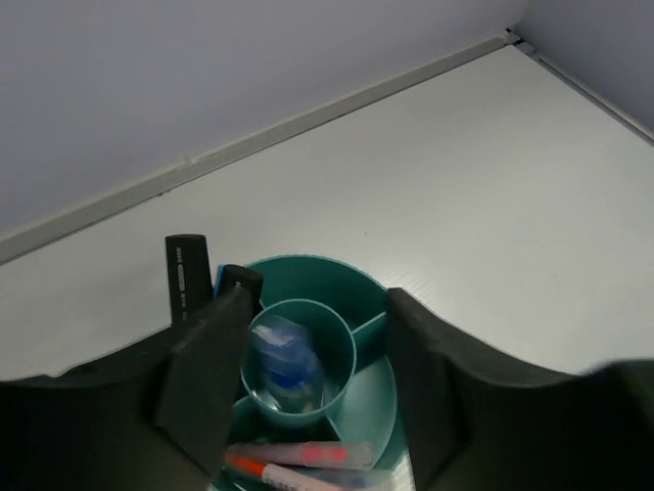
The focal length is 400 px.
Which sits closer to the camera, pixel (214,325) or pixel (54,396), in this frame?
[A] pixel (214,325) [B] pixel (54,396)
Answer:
B
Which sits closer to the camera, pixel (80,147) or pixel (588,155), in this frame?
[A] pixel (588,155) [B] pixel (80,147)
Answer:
B
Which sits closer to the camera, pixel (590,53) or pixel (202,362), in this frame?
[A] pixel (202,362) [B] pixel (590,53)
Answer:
A
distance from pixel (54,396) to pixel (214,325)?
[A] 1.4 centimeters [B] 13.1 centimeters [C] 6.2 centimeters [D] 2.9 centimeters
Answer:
C
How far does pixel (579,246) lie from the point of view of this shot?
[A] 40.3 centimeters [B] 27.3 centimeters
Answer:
A
